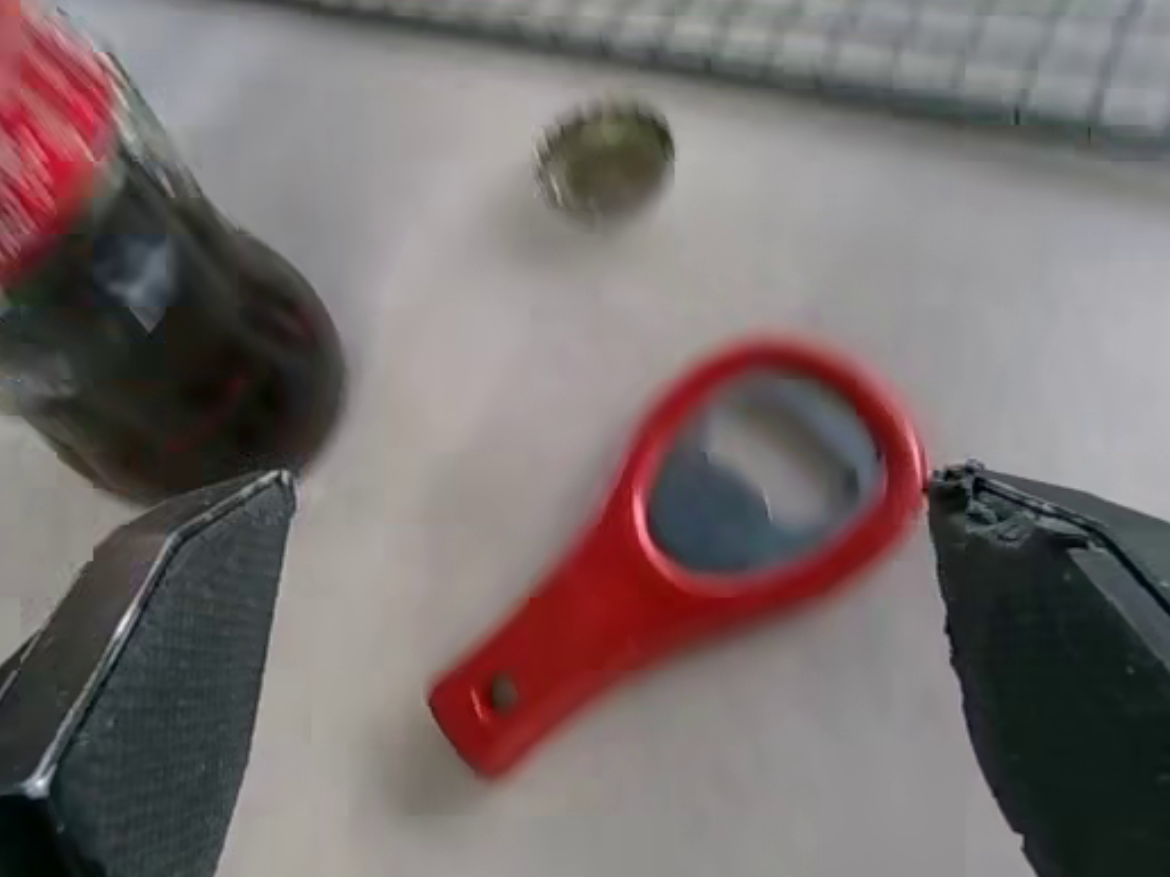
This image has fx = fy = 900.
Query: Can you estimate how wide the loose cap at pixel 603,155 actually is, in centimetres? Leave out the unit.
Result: 2.9
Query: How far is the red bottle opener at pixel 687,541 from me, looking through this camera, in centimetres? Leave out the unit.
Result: 15.0
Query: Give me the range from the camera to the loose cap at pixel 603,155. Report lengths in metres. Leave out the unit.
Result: 0.189
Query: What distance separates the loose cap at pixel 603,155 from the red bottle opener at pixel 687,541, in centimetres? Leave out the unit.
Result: 8.6
